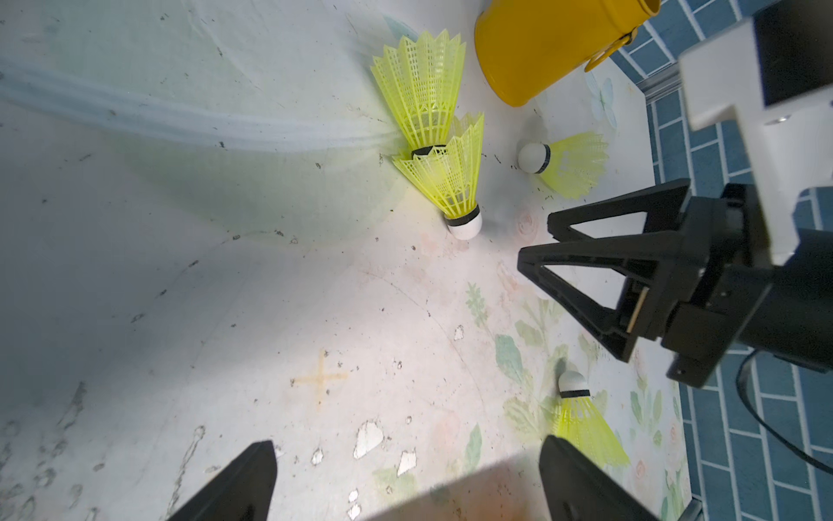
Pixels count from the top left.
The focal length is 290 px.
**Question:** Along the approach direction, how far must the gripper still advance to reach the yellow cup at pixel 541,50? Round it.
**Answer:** Estimated 24 cm.

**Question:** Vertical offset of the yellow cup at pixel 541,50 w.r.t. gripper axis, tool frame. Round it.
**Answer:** A correction of 14 cm up.

